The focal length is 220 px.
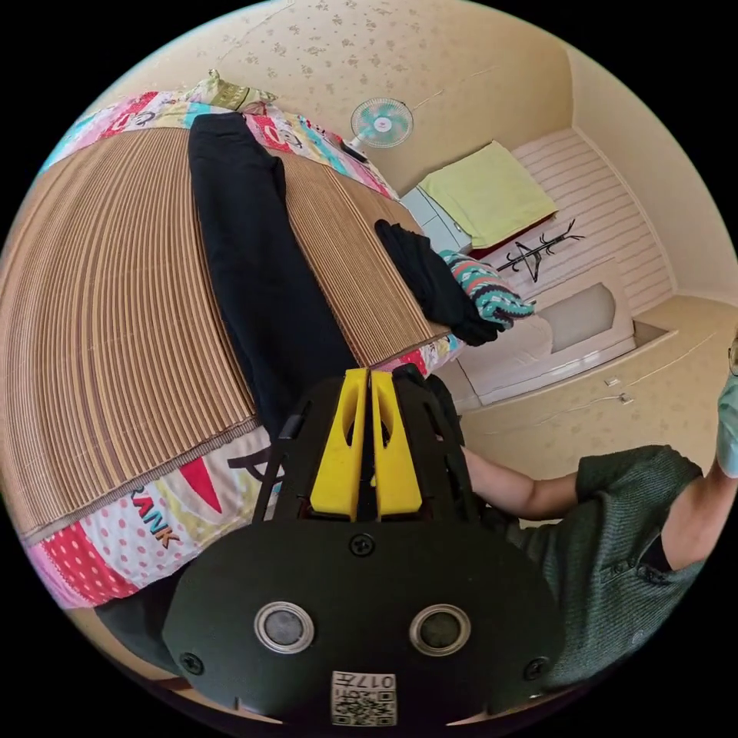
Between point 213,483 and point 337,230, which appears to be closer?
point 213,483

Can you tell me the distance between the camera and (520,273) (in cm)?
173.2

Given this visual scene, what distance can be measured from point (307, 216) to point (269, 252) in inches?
10.32

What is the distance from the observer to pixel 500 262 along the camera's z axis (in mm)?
1782

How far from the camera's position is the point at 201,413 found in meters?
0.187

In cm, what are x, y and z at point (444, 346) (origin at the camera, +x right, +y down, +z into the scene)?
(24.6, -10.6, 70.7)

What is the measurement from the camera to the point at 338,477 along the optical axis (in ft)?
0.228

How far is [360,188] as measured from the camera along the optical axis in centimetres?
73.9

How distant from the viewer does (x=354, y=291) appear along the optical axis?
1.495 feet

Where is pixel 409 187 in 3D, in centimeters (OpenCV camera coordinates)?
(38.5, -196.4, 171.8)

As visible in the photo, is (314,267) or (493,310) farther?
(493,310)

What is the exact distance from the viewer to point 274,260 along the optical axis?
279 mm

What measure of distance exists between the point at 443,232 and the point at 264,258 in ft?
6.673

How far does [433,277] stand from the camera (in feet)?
2.273

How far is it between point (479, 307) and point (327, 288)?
0.570m

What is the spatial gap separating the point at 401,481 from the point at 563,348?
262.1 centimetres

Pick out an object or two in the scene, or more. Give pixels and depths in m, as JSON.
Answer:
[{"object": "black pants", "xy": [257, 261], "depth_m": 0.257}]

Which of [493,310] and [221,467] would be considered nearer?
[221,467]
